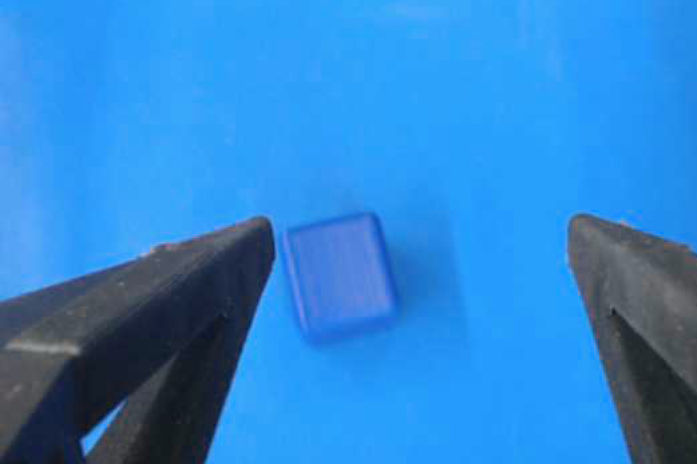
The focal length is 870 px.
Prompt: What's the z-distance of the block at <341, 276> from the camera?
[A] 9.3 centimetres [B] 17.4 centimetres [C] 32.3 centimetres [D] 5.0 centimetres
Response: C

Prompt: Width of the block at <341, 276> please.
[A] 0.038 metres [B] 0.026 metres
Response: A

